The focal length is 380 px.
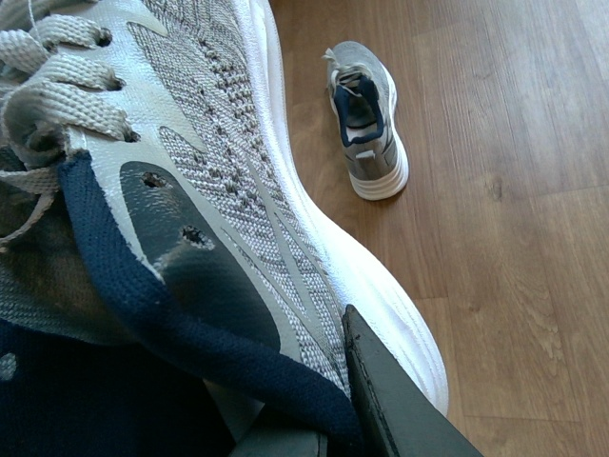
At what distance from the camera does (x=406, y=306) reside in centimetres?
13.4

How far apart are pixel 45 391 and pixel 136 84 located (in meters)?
0.083

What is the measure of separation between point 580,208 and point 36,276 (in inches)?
22.52

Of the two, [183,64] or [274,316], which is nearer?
[274,316]

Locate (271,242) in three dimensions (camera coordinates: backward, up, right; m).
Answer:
(-0.085, -0.002, -0.007)

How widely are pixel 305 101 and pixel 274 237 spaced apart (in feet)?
2.162

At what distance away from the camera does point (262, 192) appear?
0.093m

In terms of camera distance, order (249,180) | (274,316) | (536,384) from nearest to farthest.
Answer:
(274,316) → (249,180) → (536,384)

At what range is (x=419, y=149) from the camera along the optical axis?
57.8 cm

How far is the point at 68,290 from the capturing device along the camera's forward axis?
0.097 m

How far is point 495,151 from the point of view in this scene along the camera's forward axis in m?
0.534

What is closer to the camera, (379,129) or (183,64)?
(183,64)

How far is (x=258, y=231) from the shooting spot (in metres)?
0.083

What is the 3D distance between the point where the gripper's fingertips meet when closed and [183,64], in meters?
0.080

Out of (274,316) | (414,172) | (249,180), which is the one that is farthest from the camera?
(414,172)

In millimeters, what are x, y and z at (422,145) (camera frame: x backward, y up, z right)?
(-579, 134, 179)

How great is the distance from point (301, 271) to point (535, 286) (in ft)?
1.632

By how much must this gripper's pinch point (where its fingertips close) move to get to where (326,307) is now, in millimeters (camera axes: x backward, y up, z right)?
(15, 6, -3)

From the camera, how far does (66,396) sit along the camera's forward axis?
101mm

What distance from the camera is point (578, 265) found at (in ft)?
1.532

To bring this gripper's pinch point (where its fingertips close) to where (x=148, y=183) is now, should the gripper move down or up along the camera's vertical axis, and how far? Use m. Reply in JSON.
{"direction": "up", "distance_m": 0.031}

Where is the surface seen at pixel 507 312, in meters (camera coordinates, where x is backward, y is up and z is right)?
(-0.486, -0.103, 0.262)

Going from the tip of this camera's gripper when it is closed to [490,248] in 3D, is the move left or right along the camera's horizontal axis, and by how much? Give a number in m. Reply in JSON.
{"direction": "right", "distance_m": 0.242}

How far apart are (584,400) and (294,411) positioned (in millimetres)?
523

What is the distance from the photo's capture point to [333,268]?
0.122 metres

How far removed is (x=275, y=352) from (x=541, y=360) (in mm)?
515

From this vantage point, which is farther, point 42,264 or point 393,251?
point 393,251
